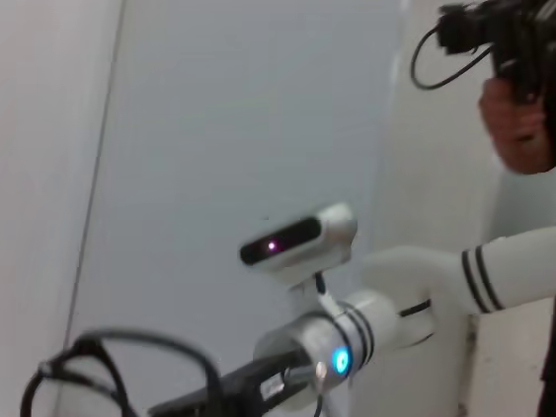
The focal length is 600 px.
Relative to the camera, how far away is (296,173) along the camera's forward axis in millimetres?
786

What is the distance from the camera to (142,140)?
0.821 m

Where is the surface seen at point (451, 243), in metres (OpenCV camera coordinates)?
(0.549, 0.109, 1.926)

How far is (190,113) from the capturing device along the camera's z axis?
0.812 meters

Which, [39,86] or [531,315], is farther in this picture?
[531,315]

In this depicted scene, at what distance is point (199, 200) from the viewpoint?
0.804m

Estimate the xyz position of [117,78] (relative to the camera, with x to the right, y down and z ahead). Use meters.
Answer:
(-0.223, -0.181, 0.832)

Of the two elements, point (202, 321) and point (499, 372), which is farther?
point (499, 372)

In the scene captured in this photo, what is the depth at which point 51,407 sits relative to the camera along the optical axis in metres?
0.810

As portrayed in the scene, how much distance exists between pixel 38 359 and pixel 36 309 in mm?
71

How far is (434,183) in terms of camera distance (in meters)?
1.882

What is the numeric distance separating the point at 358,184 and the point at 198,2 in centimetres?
33.0

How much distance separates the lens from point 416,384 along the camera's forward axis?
1.820m

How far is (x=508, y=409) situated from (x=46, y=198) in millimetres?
1634

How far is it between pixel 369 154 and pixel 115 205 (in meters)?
0.351

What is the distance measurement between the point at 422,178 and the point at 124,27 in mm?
1225

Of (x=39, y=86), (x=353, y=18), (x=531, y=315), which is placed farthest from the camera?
(x=531, y=315)

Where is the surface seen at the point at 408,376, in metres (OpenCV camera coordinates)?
(0.378, 0.489, 1.771)

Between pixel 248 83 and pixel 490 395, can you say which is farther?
pixel 490 395

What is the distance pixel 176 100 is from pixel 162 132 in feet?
0.158

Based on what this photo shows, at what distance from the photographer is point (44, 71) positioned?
0.684 meters

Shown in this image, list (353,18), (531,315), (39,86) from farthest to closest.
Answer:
(531,315), (353,18), (39,86)

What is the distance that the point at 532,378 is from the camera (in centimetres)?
183.9
